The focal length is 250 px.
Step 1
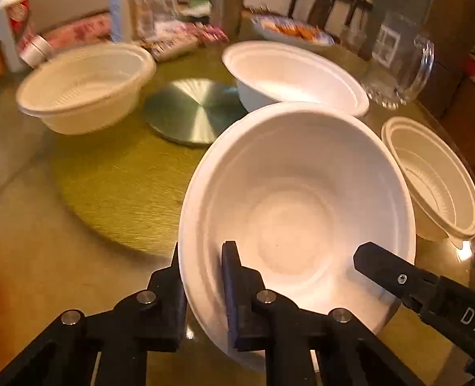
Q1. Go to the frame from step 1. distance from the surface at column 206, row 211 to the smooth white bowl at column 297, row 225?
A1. 7.0 centimetres or so.

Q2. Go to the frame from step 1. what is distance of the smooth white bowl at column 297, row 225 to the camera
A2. Looks like 15.1 centimetres.

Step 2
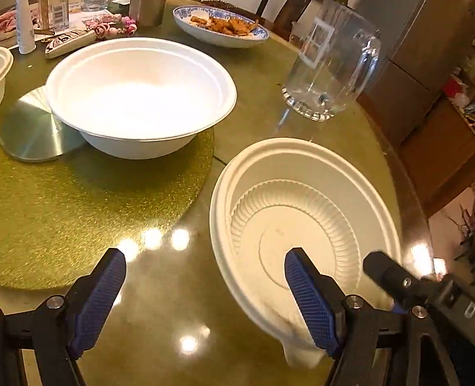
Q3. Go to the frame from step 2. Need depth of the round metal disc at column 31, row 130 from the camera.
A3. Maybe 16.8 centimetres.

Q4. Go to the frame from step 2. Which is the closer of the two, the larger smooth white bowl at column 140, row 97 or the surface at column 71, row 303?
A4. The surface at column 71, row 303, I think.

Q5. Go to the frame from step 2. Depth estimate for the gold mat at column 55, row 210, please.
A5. 14.9 centimetres or so.

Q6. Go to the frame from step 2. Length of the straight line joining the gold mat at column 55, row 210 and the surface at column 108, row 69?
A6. Roughly 14.1 centimetres.

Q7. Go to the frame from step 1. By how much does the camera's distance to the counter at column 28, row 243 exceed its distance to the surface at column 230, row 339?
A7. 7.7 centimetres.

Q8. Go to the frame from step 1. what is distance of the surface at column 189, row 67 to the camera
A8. 31.3 centimetres from the camera.

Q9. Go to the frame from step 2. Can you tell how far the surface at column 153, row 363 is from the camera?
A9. Estimated at 13.5 centimetres.

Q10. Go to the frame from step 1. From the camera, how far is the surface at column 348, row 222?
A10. Close to 15.0 centimetres.

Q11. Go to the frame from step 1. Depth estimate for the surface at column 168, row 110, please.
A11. Estimated at 24.4 centimetres.

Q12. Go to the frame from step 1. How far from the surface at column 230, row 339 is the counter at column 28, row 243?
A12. Just about 19.4 centimetres.

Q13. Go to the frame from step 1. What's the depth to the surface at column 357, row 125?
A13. Roughly 12.3 centimetres from the viewpoint.

